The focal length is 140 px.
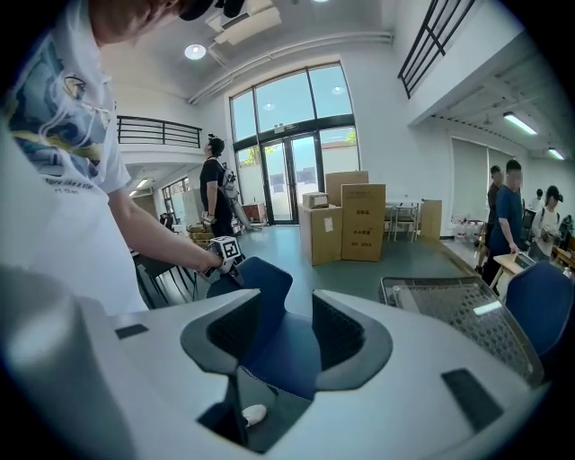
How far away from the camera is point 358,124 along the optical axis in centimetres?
245.2

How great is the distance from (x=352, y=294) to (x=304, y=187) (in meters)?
2.916

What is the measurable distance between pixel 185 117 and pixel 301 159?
162.28 inches

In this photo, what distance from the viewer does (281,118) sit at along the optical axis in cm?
315.4

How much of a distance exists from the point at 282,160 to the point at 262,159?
1.988ft

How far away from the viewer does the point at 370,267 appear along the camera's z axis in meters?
1.662

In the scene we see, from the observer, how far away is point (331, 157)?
3.113 metres

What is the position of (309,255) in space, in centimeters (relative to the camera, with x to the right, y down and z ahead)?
(34.0, 41.9, 194.0)

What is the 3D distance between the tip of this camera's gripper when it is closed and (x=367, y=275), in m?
1.840

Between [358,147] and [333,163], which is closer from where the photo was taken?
[358,147]

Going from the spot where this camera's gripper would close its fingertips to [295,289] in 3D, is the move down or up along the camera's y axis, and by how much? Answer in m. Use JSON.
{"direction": "down", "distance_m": 0.666}

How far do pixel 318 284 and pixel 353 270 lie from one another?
0.539 metres

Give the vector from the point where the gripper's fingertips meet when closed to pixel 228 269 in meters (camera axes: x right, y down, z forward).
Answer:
(-0.179, 0.086, 0.302)

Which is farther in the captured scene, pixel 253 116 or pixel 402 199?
pixel 253 116

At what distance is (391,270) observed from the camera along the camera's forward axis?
150.0cm

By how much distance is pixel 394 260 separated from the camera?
1.669m

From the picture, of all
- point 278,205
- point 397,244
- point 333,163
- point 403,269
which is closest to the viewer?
point 403,269

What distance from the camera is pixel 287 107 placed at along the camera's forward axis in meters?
3.002

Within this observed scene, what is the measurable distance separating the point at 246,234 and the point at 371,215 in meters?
2.968

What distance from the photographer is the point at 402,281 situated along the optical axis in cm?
49.4

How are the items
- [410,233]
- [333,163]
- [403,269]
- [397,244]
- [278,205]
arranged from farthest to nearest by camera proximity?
1. [278,205]
2. [333,163]
3. [410,233]
4. [397,244]
5. [403,269]

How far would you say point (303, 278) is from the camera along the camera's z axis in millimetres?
1641

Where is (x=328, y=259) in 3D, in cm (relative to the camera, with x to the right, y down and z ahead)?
(61.3, 47.0, 189.8)

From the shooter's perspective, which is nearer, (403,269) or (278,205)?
(403,269)

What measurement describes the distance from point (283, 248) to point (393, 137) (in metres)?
3.410

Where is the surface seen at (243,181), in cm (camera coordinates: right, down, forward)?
(-134.4, -143.4, 410.4)

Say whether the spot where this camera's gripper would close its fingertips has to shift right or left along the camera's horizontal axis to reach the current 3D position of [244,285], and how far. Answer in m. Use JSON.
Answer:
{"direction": "left", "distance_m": 0.146}
